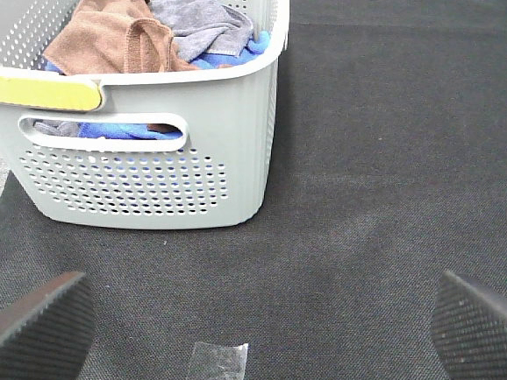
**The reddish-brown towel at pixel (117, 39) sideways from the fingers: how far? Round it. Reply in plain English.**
Relative to the jaws, the side-to-side position of the reddish-brown towel at pixel (117, 39) is 15 centimetres to the left.

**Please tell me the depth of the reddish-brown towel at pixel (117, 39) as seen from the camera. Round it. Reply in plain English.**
The reddish-brown towel at pixel (117, 39) is at a depth of 45 centimetres.

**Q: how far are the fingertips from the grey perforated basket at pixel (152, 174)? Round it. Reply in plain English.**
The gap from the gripper tips to the grey perforated basket at pixel (152, 174) is around 25 centimetres.

